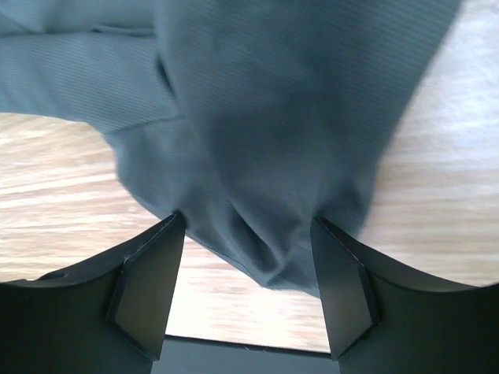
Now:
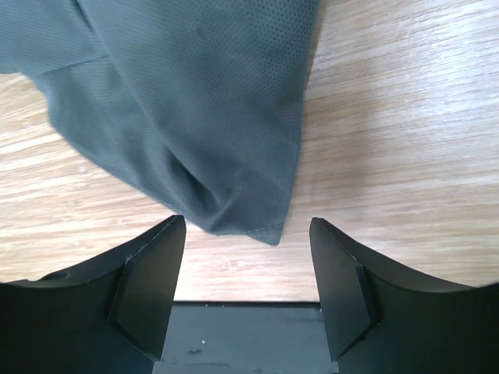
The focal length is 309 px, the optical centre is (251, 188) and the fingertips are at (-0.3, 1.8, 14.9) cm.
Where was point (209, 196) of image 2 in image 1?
[268, 252]
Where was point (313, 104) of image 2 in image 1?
[390, 172]
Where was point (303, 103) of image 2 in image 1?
[378, 171]
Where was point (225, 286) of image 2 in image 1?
[270, 333]
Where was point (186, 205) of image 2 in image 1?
[244, 259]
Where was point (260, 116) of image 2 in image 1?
[331, 180]
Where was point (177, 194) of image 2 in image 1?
[236, 248]
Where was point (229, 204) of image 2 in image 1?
[287, 259]
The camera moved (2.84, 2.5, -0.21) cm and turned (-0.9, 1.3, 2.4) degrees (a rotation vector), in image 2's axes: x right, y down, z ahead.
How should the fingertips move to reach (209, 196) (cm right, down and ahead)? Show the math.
In image 1: (268, 252)
Lens distortion: small
Corrected for the turn = (268, 252) rotated by (0.9, -1.3, -2.4) degrees = (263, 246)
Disparity in x = 263 - 209 = 54 px
Pixels from centre = 263 - 251 = 12 px
Depth = (focal length * move right - pixels from centre * move ahead) / disparity = (309 * 2.84 - 12 * (-0.21)) / 54 = (877.56 - (-2.52)) / 54 = 880.08 / 54 = 16.3 cm
Right of the camera = (x - centre x) * depth / focal length = (209 - 251) * 16.3 / 309 = -2.2 cm
Down from the camera = (y - centre y) * depth / focal length = (196 - 188) * 16.3 / 309 = 0.4 cm
Offset = (right, down, depth) - fingertips = (-2.2, 0.4, 16.3) - (-0.3, 1.8, 14.9) = (-1.9, -1.4, 1.4) cm
Between the fingers? no
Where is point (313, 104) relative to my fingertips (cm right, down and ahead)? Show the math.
In image 1: (390, 172)
Lens distortion: small
Corrected for the turn = (390, 172) rotated by (0.9, -1.3, -2.4) degrees = (381, 162)
Disparity in x = 381 - 313 = 68 px
Pixels from centre = 381 - 251 = 130 px
Depth = (focal length * move right - pixels from centre * move ahead) / disparity = (309 * 2.84 - 130 * (-0.21)) / 68 = (877.56 - (-27.3)) / 68 = 904.86 / 68 = 13.3 cm
Right of the camera = (x - centre x) * depth / focal length = (313 - 251) * 13.3 / 309 = 2.7 cm
Down from the camera = (y - centre y) * depth / focal length = (104 - 188) * 13.3 / 309 = -3.6 cm
Offset = (right, down, depth) - fingertips = (2.7, -3.6, 13.3) - (-0.3, 1.8, 14.9) = (3.0, -5.4, -1.6) cm
Between the fingers? no
